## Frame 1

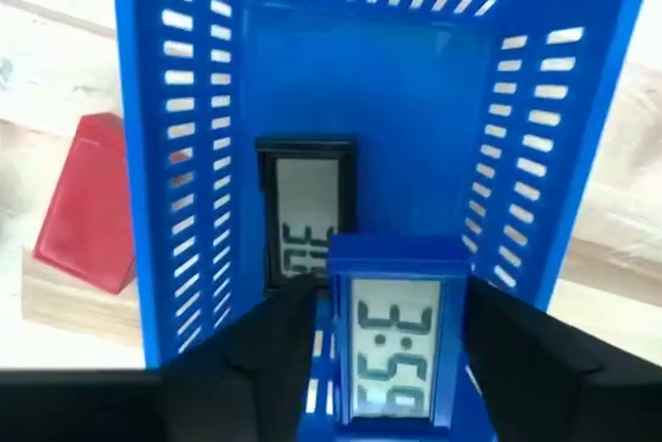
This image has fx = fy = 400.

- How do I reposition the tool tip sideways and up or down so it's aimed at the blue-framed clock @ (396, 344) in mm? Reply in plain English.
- About 0 millimetres right and 5 millimetres down.
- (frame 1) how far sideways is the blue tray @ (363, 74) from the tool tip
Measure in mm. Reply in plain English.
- Roughly 6 millimetres left.
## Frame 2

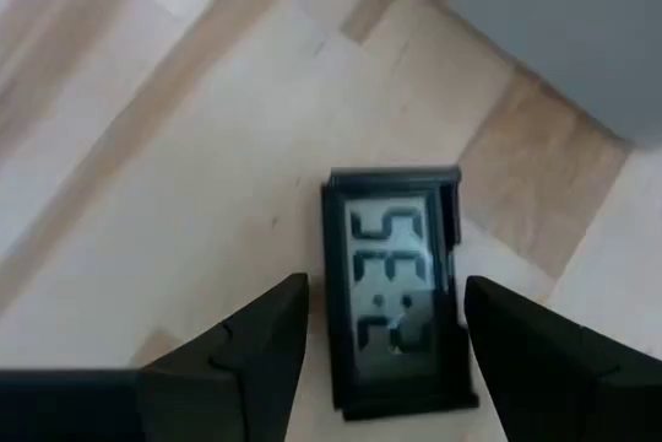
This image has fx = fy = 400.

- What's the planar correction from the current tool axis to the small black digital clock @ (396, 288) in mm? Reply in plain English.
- Shift 1 millimetre right and 3 millimetres up.
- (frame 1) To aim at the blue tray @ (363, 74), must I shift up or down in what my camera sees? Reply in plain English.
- Move up in the image.
